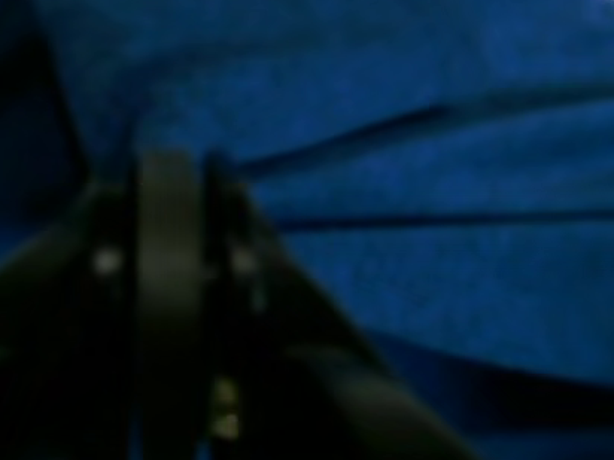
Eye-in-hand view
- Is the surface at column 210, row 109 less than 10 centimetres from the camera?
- Nope.
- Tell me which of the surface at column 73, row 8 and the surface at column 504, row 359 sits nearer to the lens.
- The surface at column 73, row 8.
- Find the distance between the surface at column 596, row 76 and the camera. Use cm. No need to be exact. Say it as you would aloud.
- Twenty-eight centimetres.
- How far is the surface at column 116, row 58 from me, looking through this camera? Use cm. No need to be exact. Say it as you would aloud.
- Twenty centimetres.
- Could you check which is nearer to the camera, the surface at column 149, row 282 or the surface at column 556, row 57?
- The surface at column 149, row 282.
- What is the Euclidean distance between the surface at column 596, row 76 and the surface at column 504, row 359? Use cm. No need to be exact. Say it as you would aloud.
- Ten centimetres.
